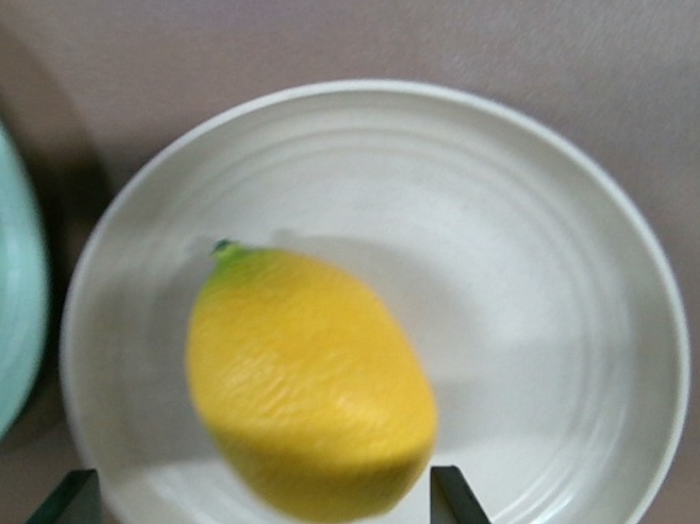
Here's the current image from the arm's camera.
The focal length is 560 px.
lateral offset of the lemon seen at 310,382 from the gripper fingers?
The left/right displacement of the lemon seen at 310,382 relative to the tool tip is 13 mm right.
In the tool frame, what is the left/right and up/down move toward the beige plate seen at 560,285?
For the TCP to aim directly at the beige plate seen at 560,285, the required in-plane correction is 94 mm right and 53 mm up.
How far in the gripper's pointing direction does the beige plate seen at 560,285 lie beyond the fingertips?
Measured along the approach axis, the fingertips are short of the beige plate seen at 560,285 by 21 mm.
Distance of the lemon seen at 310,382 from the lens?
The estimated depth of the lemon seen at 310,382 from the camera is 149 mm.
